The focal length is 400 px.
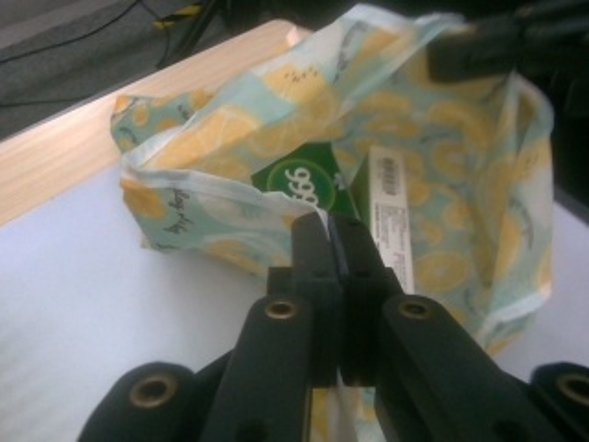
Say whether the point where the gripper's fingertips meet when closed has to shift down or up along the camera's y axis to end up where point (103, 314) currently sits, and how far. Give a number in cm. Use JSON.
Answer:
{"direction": "down", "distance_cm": 6.7}

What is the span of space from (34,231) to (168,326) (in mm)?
144

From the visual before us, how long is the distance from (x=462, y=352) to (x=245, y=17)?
5.188ft

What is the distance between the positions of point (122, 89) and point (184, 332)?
302 millimetres

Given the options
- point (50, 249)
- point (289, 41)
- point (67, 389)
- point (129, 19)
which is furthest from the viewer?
point (129, 19)

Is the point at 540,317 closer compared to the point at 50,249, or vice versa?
the point at 50,249

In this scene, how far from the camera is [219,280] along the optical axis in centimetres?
34.0

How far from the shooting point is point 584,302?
1.325 feet

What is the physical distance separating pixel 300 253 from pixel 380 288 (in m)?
0.02

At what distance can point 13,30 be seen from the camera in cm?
134.8

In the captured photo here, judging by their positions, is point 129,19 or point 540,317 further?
point 129,19

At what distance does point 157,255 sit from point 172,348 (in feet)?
0.27

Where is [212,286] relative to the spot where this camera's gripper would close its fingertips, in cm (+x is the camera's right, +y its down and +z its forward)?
(-7.8, 4.9, 22.4)

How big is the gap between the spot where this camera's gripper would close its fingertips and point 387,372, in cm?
4.4

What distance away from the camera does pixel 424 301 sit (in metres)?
0.07

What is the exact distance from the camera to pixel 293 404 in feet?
0.17

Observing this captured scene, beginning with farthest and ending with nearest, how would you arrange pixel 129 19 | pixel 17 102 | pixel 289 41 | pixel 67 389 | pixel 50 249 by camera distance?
pixel 129 19 → pixel 17 102 → pixel 289 41 → pixel 50 249 → pixel 67 389

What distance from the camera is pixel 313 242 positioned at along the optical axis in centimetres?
10.0

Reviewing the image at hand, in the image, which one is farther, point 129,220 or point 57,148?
point 57,148

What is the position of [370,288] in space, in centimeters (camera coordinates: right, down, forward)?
(1.6, 1.4, 8.3)

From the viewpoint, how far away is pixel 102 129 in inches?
16.57

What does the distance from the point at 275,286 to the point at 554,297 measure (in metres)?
0.41

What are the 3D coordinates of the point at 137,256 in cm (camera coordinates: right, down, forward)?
(-13.4, 3.1, 33.6)

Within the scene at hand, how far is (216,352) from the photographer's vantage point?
0.31 meters

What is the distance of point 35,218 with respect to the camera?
337 millimetres

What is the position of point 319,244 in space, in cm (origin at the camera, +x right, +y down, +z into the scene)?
(0.6, 0.6, 9.9)

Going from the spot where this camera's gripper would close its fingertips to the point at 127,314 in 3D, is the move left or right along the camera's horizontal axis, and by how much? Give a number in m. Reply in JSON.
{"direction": "left", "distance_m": 0.140}
